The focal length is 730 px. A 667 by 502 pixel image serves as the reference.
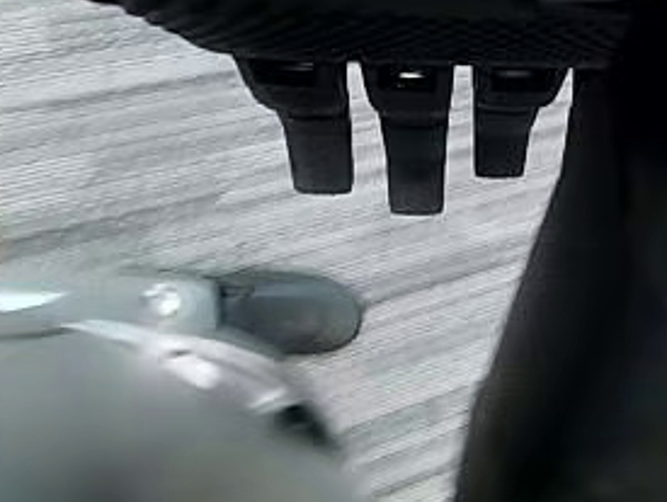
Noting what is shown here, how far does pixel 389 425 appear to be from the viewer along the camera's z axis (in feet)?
1.968

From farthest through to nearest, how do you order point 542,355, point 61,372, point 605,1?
point 61,372
point 542,355
point 605,1

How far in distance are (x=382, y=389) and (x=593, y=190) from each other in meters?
0.533

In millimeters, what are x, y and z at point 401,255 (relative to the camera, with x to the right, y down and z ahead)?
(55, 4, 597)

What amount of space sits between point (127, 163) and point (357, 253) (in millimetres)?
181

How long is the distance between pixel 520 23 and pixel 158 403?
168mm

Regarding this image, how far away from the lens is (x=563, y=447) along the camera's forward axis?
0.277 ft

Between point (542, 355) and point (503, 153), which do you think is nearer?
point (542, 355)

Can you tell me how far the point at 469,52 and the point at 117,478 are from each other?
14.2 centimetres

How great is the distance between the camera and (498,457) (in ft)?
0.315

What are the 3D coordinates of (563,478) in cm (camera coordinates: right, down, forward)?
(2.7, 2.7, 8.5)

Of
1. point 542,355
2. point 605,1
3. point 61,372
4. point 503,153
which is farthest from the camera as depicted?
point 61,372

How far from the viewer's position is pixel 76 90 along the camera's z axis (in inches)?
23.33

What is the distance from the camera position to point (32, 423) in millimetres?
191

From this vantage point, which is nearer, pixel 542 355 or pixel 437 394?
pixel 542 355

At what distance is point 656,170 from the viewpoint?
68 millimetres

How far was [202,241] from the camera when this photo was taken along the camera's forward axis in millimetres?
592

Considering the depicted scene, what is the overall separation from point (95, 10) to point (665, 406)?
1.938 feet

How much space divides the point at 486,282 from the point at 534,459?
0.519 m

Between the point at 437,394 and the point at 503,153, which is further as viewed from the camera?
the point at 437,394

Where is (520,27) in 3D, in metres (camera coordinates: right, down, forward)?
(0.018, -0.022, 0.070)

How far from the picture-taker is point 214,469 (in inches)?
8.03

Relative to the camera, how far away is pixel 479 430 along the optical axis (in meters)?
0.104
